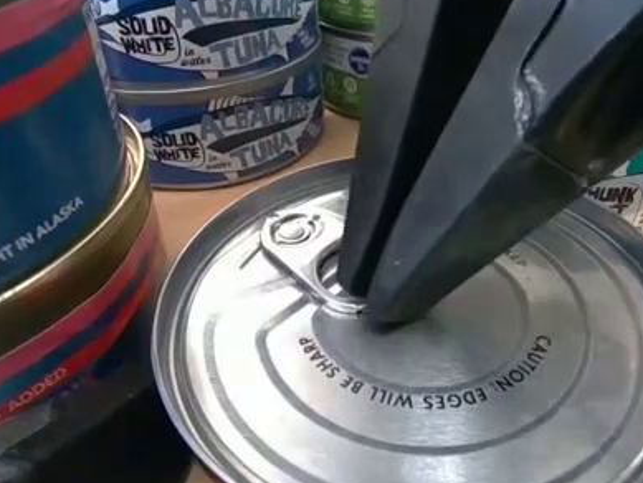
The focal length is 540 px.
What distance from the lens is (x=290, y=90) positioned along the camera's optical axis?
0.17 m

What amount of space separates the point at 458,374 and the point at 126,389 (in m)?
0.05

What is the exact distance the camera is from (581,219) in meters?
0.09

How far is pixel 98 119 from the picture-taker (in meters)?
0.09

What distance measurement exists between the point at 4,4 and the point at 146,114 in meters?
0.09

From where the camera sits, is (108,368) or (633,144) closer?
(633,144)

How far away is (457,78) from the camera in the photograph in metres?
0.07

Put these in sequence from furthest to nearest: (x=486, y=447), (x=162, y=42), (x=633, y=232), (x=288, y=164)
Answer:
(x=288, y=164)
(x=162, y=42)
(x=633, y=232)
(x=486, y=447)

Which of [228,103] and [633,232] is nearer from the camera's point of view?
[633,232]

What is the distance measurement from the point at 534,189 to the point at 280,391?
44 mm

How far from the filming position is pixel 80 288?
0.09m

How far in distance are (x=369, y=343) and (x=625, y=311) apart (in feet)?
0.13

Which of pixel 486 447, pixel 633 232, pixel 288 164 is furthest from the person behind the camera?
pixel 288 164

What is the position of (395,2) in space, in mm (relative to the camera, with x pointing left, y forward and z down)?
(-11, 77, -34)

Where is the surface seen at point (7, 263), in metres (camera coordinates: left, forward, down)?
(0.044, 0.079, 0.003)

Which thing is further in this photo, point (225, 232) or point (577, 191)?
point (225, 232)

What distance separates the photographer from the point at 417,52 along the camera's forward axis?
73 mm

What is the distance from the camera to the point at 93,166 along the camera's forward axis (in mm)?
89

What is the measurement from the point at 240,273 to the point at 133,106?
0.287ft

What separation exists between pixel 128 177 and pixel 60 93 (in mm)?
24

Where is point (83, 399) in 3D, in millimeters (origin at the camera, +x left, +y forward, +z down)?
(33, 77, 22)

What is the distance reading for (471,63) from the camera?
7.6cm

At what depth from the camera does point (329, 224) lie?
0.10 metres
